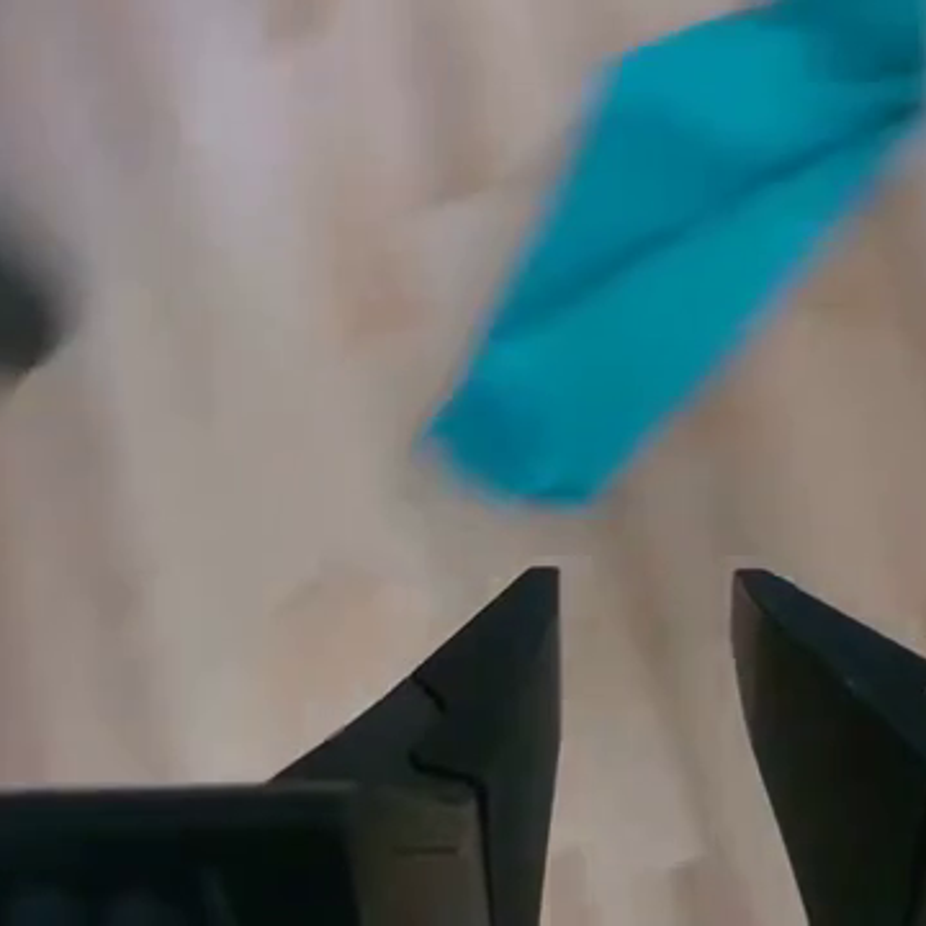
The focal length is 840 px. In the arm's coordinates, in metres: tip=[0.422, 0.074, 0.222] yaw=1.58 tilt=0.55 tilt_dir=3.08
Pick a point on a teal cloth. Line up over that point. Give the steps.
Teal cloth: at (754, 114)
Spot straight below the gripper: (588, 618)
Error right in the image: about 0.069 m
Error up in the image: about 0.213 m
Image right, in the arm's axes = (cos(yaw), sin(yaw)) = (cos(1.58), sin(1.58)) = (-0.009, 1.000)
Image up, in the arm's axes = (-sin(yaw), cos(yaw)) = (-1.000, -0.009)
Move = error right * image right + error up * image up = 0.069 * (-0.009, 1.000) + 0.213 * (-1.000, -0.009) = (-0.214, 0.067) m
Goal = tip + move = (0.422, 0.074) + (-0.214, 0.067) = (0.208, 0.141) m
Distance to move = sqrt((-0.214)^2 + 0.067^2) = 0.224 m
Lined up before the move (within 0.02 m)? 0.224 >= 0.02, so no
